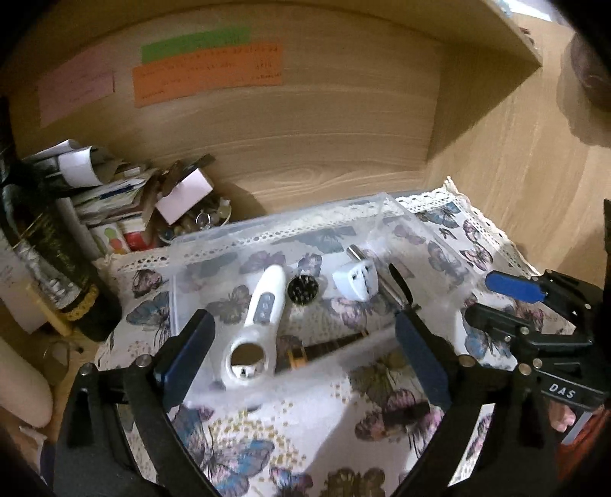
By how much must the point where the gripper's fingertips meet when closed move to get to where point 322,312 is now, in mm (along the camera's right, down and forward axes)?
(18, 33, 104)

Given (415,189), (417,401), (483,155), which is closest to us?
(417,401)

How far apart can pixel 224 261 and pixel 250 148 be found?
0.547 feet

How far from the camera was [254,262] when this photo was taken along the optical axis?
0.941 feet

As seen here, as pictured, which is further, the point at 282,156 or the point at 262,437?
the point at 282,156

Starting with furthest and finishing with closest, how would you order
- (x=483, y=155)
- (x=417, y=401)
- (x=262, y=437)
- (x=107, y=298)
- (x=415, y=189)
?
(x=415, y=189) > (x=483, y=155) > (x=107, y=298) > (x=417, y=401) > (x=262, y=437)

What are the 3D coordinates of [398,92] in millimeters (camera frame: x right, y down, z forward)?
(164, -271, 326)

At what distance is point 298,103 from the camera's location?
0.971 ft

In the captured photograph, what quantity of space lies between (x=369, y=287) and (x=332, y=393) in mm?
109

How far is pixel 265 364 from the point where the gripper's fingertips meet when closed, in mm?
65

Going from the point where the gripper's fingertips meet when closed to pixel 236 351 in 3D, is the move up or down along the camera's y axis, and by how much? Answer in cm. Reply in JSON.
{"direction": "down", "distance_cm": 4.6}

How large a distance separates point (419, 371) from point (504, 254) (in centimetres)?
37.5

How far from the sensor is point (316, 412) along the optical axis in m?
0.157

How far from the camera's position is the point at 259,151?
12.78 inches

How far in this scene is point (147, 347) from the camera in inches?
7.22

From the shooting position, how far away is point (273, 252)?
0.300m

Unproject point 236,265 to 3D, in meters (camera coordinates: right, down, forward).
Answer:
(-0.085, 0.023, 0.281)

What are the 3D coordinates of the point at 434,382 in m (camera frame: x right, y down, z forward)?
(0.047, 0.049, 0.065)

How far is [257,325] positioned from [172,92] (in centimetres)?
30.0

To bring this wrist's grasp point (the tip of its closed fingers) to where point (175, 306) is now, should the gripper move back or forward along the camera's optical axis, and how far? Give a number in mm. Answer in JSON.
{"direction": "forward", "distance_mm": 20}

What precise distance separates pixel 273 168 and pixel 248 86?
0.449 feet

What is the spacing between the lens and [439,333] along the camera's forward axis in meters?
0.212

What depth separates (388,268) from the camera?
0.284 metres

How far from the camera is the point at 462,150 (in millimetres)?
341

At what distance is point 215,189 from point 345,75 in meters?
0.268

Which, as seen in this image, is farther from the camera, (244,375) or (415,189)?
(415,189)
